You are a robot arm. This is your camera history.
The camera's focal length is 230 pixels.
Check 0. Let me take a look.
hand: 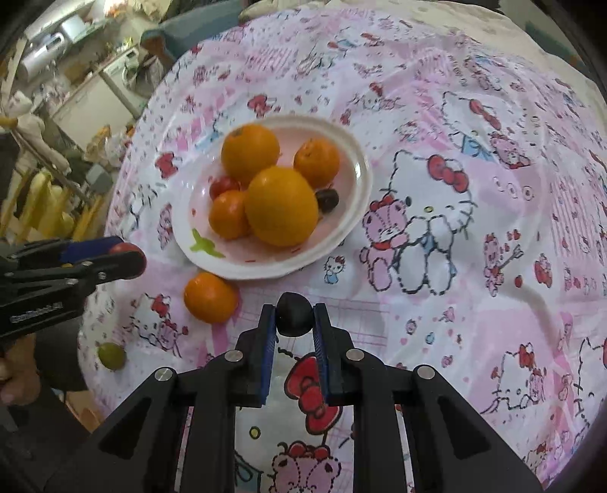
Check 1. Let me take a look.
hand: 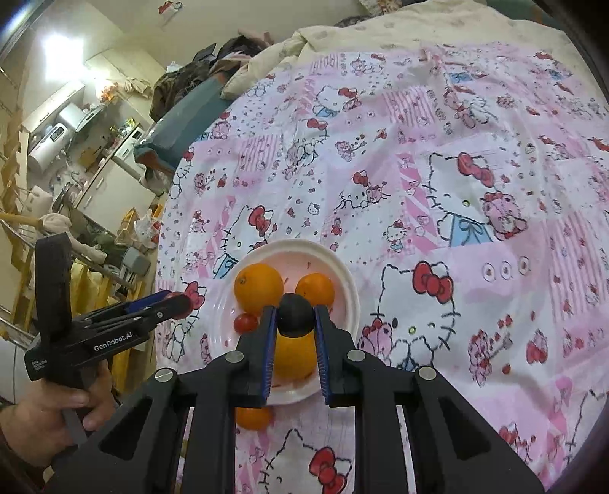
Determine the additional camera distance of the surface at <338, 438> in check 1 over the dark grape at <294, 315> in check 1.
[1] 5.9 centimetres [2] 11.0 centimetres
[1]
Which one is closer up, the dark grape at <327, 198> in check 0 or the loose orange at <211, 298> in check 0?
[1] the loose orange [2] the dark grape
[1]
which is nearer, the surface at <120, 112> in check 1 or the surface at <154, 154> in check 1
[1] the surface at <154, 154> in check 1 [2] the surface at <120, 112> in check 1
[1]
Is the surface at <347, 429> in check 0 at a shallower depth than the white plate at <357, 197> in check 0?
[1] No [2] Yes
[2]
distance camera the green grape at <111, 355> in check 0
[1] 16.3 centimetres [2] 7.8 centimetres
[1]
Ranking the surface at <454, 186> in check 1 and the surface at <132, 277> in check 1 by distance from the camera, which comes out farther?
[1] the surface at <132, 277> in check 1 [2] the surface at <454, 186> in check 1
[1]
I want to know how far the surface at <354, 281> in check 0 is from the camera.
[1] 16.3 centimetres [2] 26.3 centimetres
[1]
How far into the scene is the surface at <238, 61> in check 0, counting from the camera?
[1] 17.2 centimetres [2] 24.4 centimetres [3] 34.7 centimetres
[3]
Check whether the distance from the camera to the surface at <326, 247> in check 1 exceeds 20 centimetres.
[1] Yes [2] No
[1]
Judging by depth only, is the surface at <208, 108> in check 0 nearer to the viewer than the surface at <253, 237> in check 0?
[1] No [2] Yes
[1]
